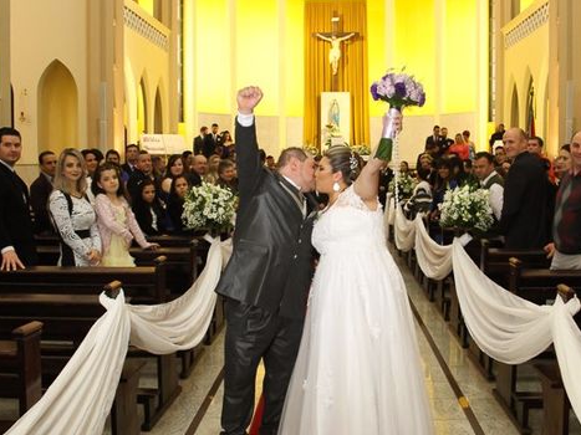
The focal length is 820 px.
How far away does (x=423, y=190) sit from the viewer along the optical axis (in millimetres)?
11824

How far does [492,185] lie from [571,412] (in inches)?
141

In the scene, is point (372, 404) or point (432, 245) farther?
point (432, 245)

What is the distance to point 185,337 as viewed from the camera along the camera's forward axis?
559 centimetres

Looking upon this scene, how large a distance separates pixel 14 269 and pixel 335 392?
268 cm

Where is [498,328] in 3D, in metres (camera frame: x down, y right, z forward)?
(0.73, 1.37, 5.36)

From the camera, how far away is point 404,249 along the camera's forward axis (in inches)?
506

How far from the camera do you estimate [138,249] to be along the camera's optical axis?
7477 mm

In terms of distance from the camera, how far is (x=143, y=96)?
20.1 meters

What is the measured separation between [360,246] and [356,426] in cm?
95

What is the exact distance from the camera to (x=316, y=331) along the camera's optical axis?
437cm

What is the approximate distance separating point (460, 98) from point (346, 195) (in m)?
21.2

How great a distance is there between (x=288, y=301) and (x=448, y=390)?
7.04 ft

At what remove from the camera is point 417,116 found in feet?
83.1

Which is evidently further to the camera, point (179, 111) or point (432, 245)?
point (179, 111)

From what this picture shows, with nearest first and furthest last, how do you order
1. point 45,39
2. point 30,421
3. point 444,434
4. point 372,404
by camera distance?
point 30,421
point 372,404
point 444,434
point 45,39

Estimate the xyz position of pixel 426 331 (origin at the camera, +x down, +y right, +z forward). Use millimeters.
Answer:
(1139, 1357, 8159)

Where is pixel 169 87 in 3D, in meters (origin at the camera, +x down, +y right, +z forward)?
(-3.47, -3.22, 21.94)

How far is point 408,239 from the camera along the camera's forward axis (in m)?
12.4

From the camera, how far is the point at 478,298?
5.84 m

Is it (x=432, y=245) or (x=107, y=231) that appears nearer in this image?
(x=107, y=231)

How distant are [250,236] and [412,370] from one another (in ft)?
3.72

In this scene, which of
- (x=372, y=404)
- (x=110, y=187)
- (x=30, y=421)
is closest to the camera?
(x=30, y=421)
